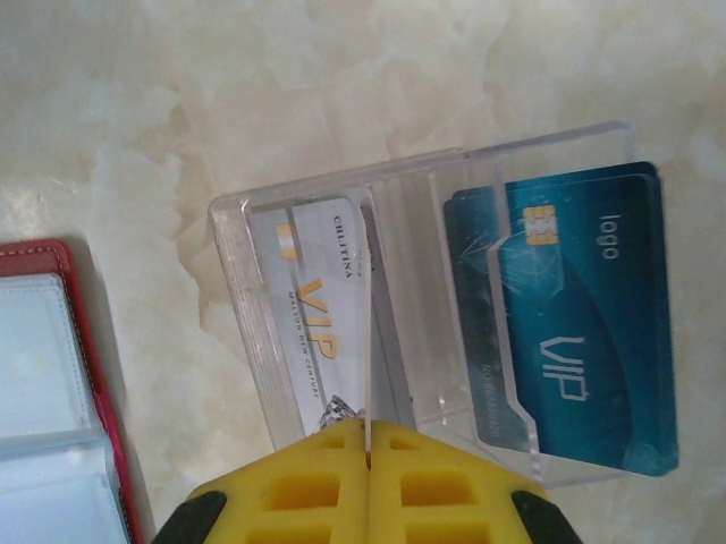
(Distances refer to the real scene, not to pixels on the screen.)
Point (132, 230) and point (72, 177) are 2.6 cm apart.
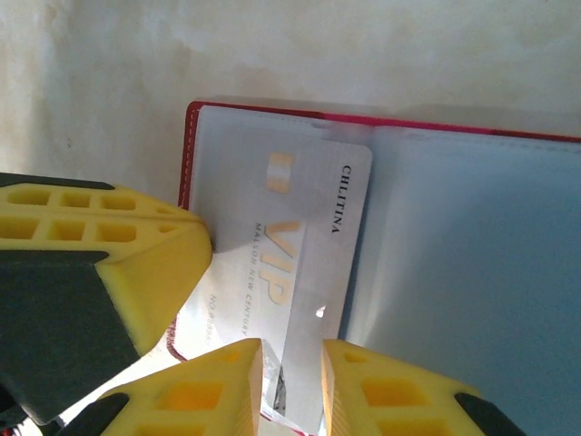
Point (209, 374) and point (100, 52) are 16.1 cm apart.
